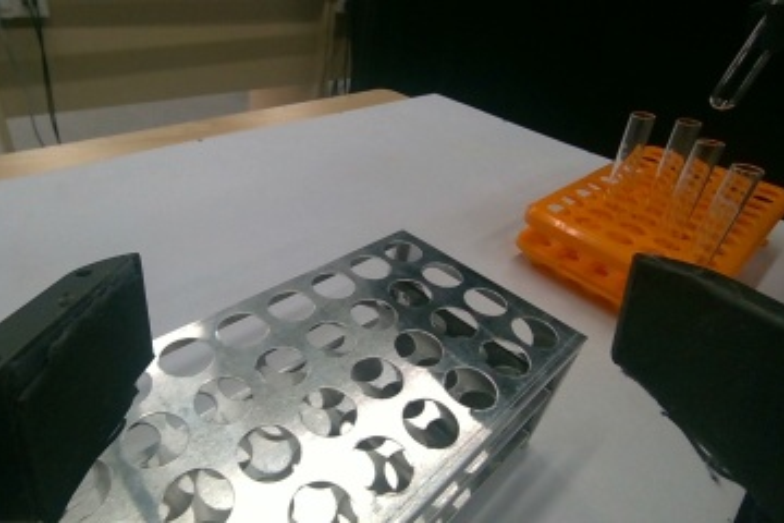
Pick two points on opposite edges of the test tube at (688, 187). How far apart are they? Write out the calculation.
True size ≈ 6.5 cm
Opposite edges: (670, 229), (711, 140)
Size in pixels = sqrt((711 - 670)^2 + (229 - 140)^2) = 98 px
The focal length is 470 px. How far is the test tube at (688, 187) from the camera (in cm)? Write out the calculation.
Distance from the camera = focal length * true size / size in pixels = 470 * 6.5 / 98 = 31.2 cm
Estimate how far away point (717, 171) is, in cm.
43.0
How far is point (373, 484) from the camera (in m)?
0.13
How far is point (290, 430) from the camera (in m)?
0.14
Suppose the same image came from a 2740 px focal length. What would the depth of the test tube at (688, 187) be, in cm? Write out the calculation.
Distance from the camera = focal length * true size / size in pixels = 2740 * 6.5 / 98 = 181.7 cm
